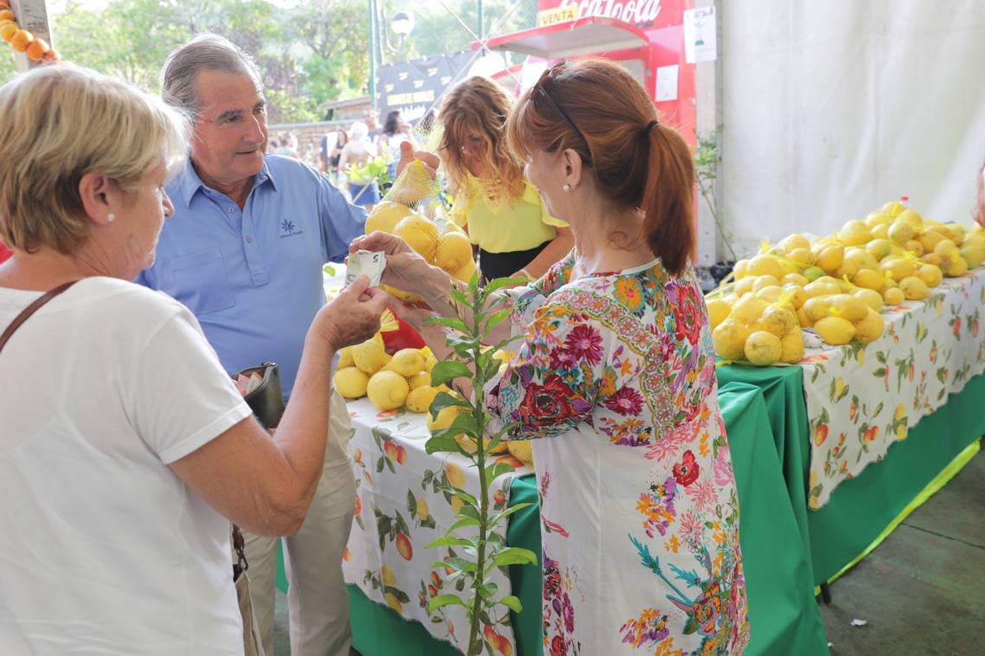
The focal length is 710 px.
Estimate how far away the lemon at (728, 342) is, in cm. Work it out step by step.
Opposite edges: (730, 317), (730, 361)
Physical size ≈ 13.5 cm
Size in the image = 361 − 317 = 44 px
Depth = focal length × physical size ÷ size in the image = 710 × 13.5 ÷ 44 = 217.8 cm
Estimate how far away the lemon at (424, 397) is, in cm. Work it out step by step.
Opposite edges: (406, 409), (438, 389)
Physical size ≈ 10.6 cm
Size in the image = √((438 − 406)² + (409 − 389)²) = 38 px
Depth = focal length × physical size ÷ size in the image = 710 × 10.6 ÷ 38 = 198.1 cm
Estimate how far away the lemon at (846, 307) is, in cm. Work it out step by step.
Opposite edges: (829, 297), (870, 310)
Physical size ≈ 14.5 cm
Size in the image = √((870 − 829)² + (310 − 297)²) = 43 px
Depth = focal length × physical size ÷ size in the image = 710 × 14.5 ÷ 43 = 239.4 cm
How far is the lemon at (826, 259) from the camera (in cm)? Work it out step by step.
Opposite edges: (832, 242), (832, 276)
Physical size ≈ 13.5 cm
Size in the image = 276 − 242 = 34 px
Depth = focal length × physical size ÷ size in the image = 710 × 13.5 ÷ 34 = 281.9 cm
